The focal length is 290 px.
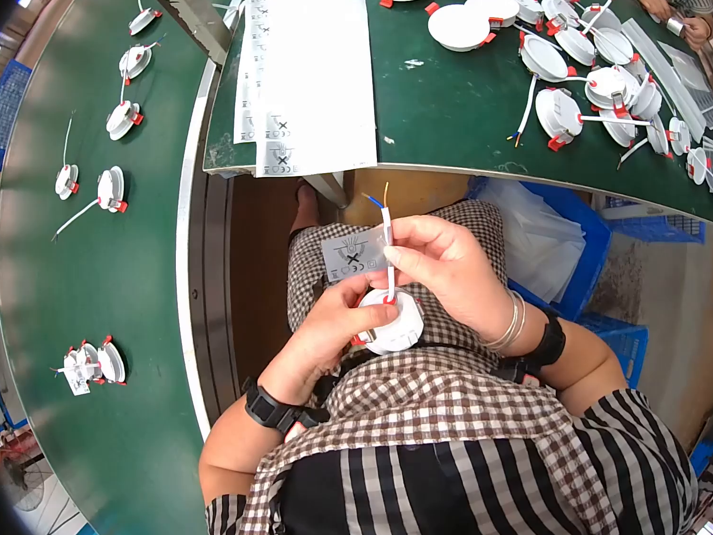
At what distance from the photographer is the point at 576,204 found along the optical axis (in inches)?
35.09

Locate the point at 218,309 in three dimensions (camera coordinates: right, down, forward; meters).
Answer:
(-0.221, 0.067, 0.425)

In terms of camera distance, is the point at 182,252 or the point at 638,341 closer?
the point at 182,252

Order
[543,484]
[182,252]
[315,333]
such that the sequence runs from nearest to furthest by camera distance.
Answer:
[543,484]
[315,333]
[182,252]

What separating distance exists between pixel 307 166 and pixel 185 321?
0.260 meters

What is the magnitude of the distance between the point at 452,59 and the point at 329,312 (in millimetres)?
329

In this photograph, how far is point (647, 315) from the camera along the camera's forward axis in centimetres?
102.4

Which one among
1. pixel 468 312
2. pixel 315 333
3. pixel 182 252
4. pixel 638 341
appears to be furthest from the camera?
pixel 638 341

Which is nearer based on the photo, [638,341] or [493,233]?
[493,233]

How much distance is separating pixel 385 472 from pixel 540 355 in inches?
7.26

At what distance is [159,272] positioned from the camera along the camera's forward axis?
34.4 centimetres

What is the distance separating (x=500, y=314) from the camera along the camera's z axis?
0.216 m

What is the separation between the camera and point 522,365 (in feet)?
0.787

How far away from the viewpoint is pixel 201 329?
1.208 feet

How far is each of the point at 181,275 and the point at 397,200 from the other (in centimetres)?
87.1

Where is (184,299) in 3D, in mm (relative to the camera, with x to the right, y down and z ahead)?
(-231, 43, 341)

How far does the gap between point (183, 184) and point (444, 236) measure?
33.4 centimetres

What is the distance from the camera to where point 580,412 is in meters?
0.197

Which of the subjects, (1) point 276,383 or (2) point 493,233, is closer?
(1) point 276,383

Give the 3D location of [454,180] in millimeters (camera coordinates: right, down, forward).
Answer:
(352, -317, 985)

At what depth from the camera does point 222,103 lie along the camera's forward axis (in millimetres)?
298

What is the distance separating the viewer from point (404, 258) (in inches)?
9.01

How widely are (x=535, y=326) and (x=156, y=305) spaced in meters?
0.470
